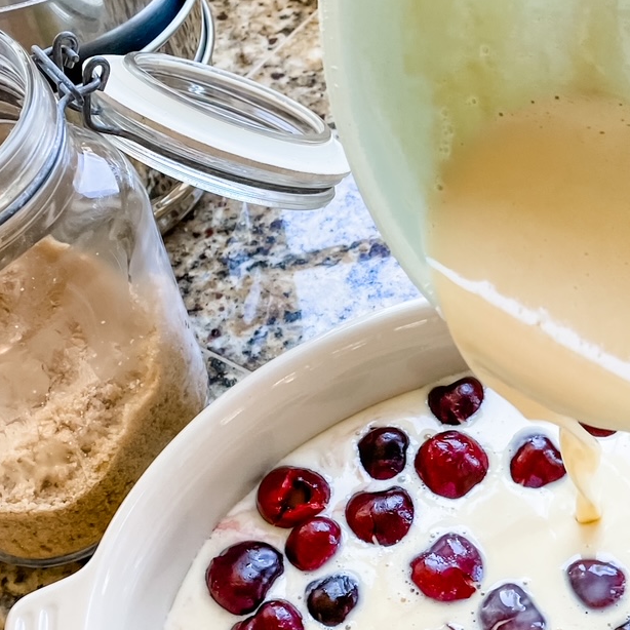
How far away from the viewer does the metal wire bail clasp sit?
Answer:
Around 49.2 centimeters.
